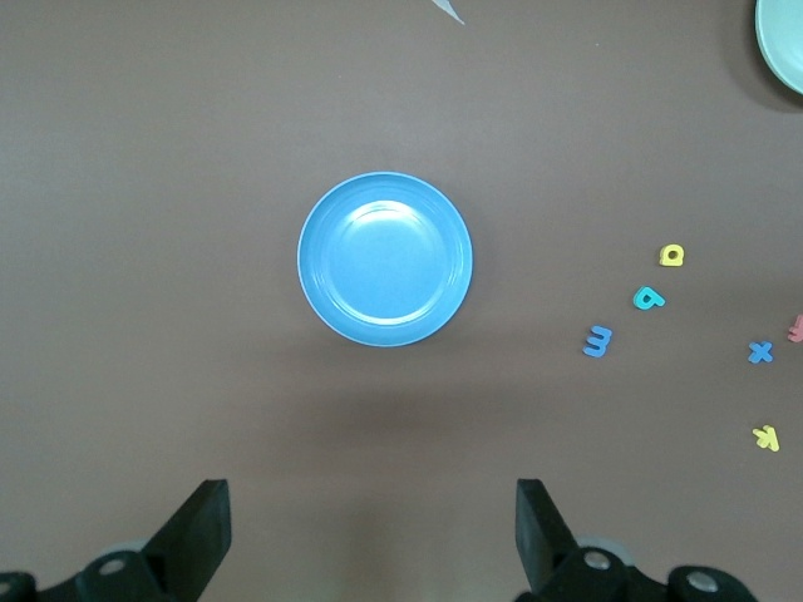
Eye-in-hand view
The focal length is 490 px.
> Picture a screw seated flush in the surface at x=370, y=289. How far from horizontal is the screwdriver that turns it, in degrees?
88
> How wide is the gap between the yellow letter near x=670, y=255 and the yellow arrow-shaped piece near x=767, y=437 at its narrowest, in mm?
232
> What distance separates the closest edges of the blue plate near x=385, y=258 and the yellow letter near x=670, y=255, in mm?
220
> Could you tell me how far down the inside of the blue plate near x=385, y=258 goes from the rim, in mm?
18
